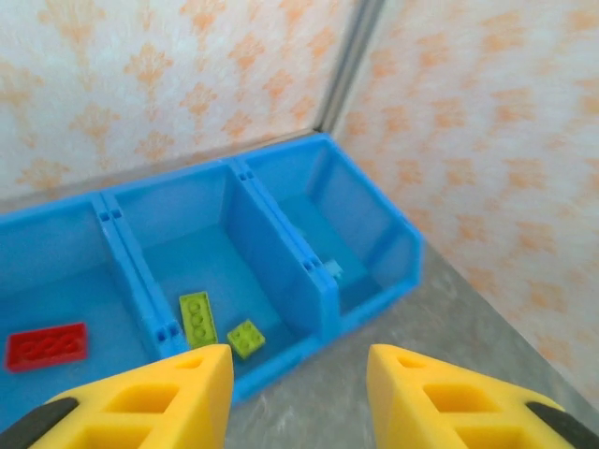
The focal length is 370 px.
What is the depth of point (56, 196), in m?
0.49
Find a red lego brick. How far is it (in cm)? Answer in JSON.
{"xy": [34, 350], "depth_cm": 34.6}
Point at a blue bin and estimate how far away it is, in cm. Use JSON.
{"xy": [197, 228], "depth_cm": 49.7}
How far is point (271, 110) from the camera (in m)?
0.65
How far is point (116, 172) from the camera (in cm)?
52.9
